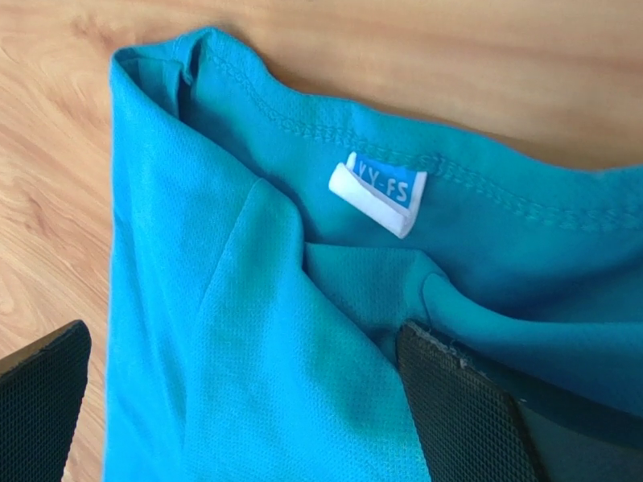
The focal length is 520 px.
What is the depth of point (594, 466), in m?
0.063
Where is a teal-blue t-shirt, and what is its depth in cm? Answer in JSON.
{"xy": [591, 273], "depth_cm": 10.9}
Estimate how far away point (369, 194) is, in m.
0.139
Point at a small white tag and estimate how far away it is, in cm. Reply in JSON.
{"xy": [380, 187], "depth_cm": 13.9}
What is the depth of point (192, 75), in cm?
18.3
